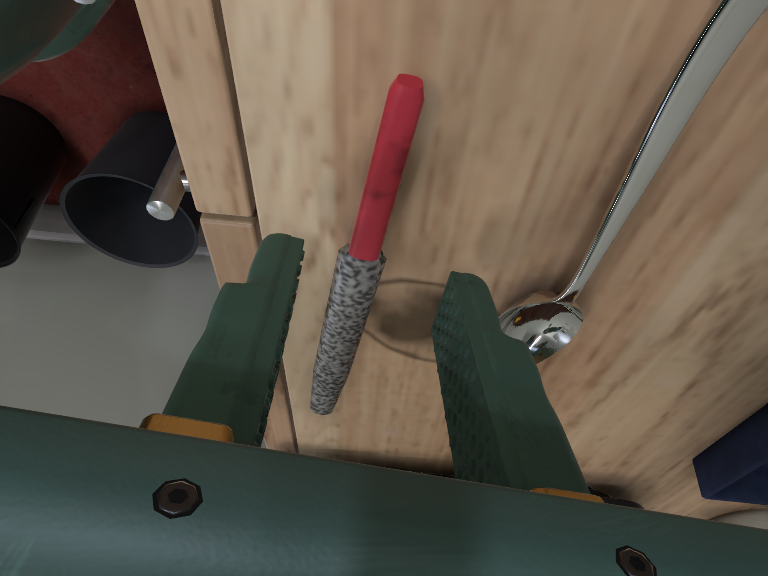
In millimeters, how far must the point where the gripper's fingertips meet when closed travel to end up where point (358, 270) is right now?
26

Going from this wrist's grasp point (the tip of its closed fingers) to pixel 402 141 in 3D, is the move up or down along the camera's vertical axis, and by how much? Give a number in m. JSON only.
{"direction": "up", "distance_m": 0.035}

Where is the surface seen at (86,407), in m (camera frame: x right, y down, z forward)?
(-0.563, 0.226, 1.059)

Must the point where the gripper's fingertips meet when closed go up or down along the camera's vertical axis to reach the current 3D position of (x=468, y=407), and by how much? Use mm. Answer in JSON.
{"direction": "down", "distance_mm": 25}

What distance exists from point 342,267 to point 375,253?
15 millimetres

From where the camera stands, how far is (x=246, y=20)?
12.1 cm

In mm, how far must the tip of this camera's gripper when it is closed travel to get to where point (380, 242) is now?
19

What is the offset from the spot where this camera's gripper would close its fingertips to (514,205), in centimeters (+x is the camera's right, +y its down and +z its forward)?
(4.0, -2.3, 0.5)

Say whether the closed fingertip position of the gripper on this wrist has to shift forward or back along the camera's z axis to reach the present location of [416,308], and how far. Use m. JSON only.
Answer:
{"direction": "forward", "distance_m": 0.048}

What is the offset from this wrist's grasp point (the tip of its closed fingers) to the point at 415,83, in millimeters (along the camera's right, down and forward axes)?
(11, -45, -27)

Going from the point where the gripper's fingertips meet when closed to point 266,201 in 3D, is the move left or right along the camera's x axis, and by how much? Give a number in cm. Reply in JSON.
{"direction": "left", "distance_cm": 3.1}

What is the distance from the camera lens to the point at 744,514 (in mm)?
331

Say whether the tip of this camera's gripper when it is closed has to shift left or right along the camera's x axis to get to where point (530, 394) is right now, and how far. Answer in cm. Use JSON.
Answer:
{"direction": "right", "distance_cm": 3.2}

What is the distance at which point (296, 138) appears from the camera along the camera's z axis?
0.145m

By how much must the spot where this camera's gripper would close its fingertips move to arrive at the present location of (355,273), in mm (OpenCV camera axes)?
(-6, -4, 27)

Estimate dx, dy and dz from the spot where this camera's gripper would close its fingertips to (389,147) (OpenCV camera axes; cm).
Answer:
(0.5, -3.4, -1.6)

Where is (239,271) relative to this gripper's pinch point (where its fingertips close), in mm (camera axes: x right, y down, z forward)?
(-47, -5, 42)

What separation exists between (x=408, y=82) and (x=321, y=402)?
0.560 feet

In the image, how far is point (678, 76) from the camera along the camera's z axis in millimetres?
121
